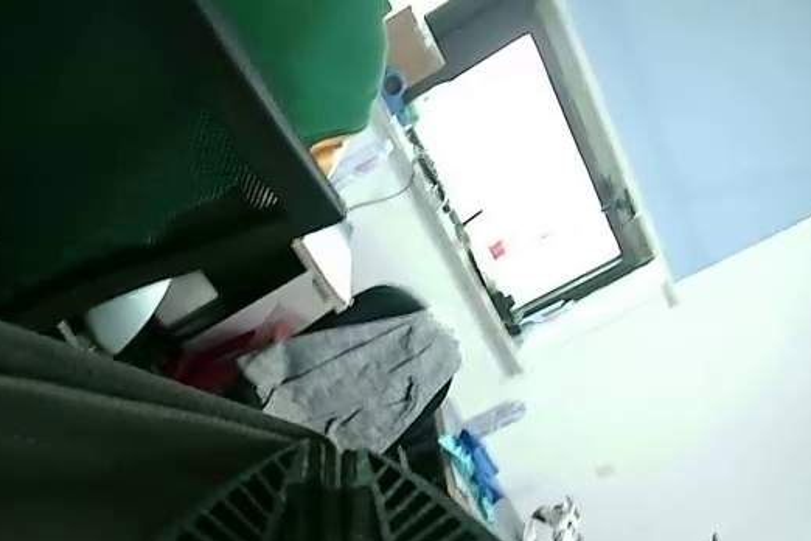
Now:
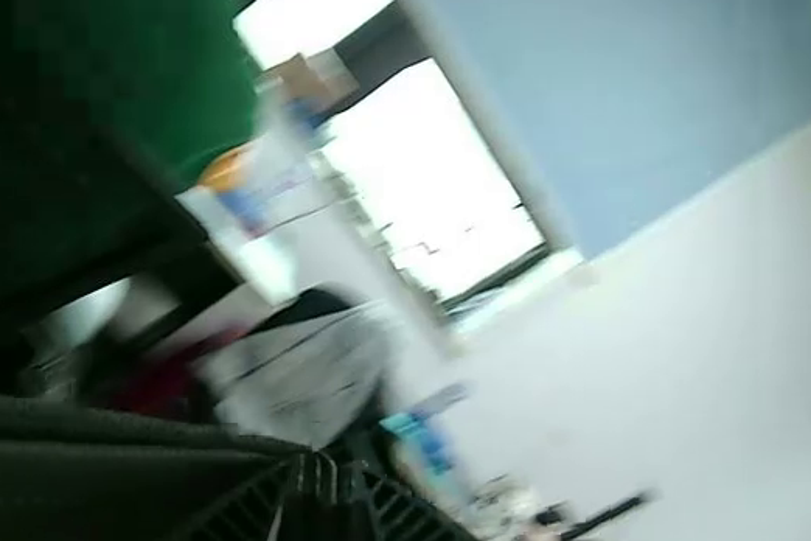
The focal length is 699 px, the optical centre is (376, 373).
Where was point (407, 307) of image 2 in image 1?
[475, 314]
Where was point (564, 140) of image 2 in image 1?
[665, 146]
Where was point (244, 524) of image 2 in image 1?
on the gripper
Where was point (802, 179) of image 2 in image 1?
out of view
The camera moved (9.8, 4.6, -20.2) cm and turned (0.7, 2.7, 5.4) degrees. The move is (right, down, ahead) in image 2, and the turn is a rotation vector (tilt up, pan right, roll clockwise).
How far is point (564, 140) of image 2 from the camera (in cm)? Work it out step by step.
Same point in image 1: (665, 146)
Lens distortion: small
With the camera's turn undone = (665, 146) rotated by (-0.7, -2.7, -5.4) degrees = (605, 135)
Shift in x = 605 - 564 = 41 px
Pixels from centre = 605 - 376 = 229 px
Depth = (focal length * move right - pixels from centre * move ahead) / shift = (699 * 9.8 - 229 * (-20.2)) / 41 = (6850.2 - (-4625.8)) / 41 = 11476 / 41 = 279.9 cm
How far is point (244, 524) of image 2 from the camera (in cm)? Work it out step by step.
Same point in image 1: it moves with the camera, so can't triangulate
Estimated depth ≈ 11.0 cm
